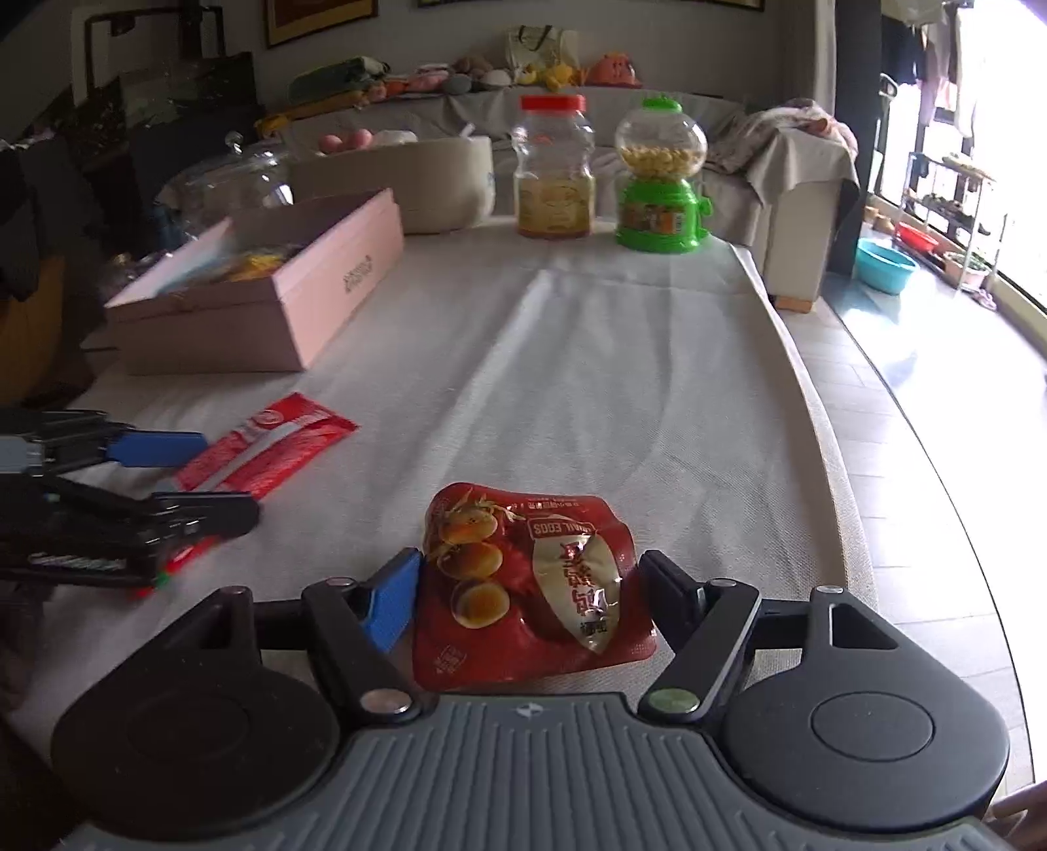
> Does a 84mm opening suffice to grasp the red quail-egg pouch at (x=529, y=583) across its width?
yes
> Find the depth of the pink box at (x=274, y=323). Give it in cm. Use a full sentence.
The distance from the camera to the pink box at (x=274, y=323) is 26cm.
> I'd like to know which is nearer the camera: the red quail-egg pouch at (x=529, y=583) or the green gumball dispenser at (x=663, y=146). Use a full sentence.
The red quail-egg pouch at (x=529, y=583) and the green gumball dispenser at (x=663, y=146) differ in depth, and the closer of them is the red quail-egg pouch.
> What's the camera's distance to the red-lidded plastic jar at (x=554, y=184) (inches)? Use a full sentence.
The camera sees the red-lidded plastic jar at (x=554, y=184) at a depth of 17in.
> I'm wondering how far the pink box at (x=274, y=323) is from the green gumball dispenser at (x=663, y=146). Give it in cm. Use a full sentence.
Measured point to point, the green gumball dispenser at (x=663, y=146) and the pink box at (x=274, y=323) are 36cm apart.
